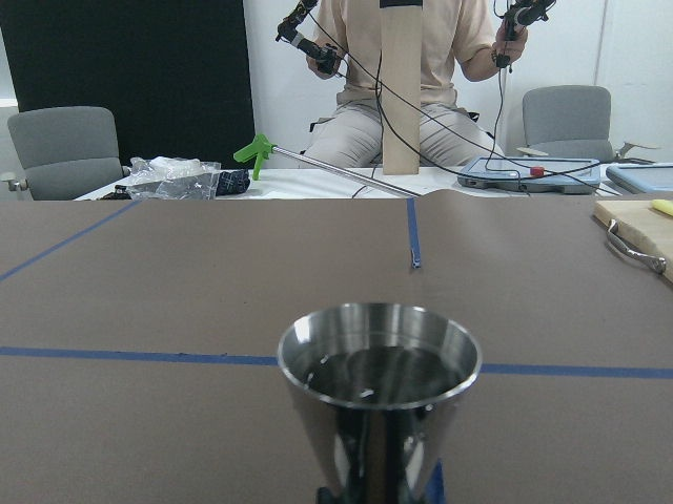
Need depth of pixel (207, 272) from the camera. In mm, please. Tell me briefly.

Looking through the camera, pixel (207, 272) is about 472 mm away.

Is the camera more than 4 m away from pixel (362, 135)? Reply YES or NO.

NO

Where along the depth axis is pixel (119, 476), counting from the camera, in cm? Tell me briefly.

Pixel (119, 476) is at a depth of 24.3 cm.

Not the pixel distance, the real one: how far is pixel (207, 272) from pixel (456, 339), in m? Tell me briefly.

As the crow flies, pixel (207, 272) to pixel (456, 339) is 0.322 m.

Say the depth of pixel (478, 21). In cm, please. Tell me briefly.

From the viewpoint of this photo, pixel (478, 21) is 151.6 cm away.

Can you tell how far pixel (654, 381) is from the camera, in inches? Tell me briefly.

Pixel (654, 381) sits 11.5 in from the camera.

